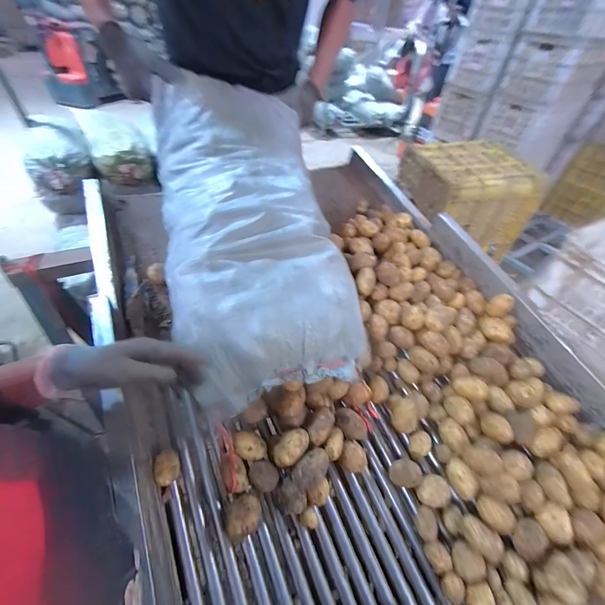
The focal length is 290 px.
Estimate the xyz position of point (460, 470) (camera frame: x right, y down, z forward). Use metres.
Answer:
(0.261, 0.278, 0.488)

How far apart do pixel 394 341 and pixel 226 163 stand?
0.482 meters

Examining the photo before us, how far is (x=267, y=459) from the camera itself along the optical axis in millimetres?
479

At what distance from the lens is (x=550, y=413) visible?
1.725 feet

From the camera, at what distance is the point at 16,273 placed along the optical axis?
0.640 meters

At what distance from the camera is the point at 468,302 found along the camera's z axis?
65.7 centimetres

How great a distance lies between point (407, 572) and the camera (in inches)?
17.30

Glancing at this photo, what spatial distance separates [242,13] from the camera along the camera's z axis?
62.8 centimetres

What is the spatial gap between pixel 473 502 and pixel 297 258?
495mm

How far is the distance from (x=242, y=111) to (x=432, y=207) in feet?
2.150

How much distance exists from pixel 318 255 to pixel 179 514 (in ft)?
1.532

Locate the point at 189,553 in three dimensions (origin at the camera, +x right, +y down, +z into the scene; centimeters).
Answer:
(-16.4, 36.4, 42.8)

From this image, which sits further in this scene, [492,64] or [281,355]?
[492,64]

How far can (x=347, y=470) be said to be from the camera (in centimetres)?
50.4

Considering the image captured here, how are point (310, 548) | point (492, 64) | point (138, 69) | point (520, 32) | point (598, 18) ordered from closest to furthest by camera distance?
1. point (310, 548)
2. point (138, 69)
3. point (598, 18)
4. point (520, 32)
5. point (492, 64)

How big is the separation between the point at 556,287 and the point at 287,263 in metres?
0.525

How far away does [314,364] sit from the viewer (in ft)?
1.577

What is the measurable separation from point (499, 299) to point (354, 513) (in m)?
0.495

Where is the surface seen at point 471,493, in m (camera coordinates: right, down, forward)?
(0.272, 0.309, 0.476)

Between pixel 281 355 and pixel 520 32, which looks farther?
pixel 520 32

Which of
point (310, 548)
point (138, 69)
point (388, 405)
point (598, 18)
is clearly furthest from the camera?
point (598, 18)

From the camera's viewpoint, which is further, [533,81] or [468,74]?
[468,74]

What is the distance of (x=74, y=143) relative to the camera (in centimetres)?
160.0
